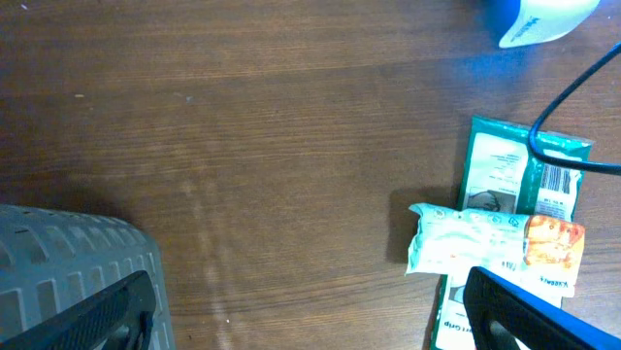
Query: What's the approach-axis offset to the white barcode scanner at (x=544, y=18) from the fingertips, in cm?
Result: 30.8 cm.
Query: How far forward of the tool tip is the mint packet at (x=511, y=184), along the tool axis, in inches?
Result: 9.6 in.
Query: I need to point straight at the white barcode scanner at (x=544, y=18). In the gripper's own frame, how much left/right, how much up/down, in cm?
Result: Right: 25.3 cm, up: 7.6 cm.
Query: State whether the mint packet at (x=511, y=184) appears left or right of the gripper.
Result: Right.
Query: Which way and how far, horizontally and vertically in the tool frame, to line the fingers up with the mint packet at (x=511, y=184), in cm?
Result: Right: 22.7 cm, down: 9.2 cm.
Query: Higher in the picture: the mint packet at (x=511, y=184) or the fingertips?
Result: The mint packet at (x=511, y=184).
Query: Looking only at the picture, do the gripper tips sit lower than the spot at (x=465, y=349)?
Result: No.
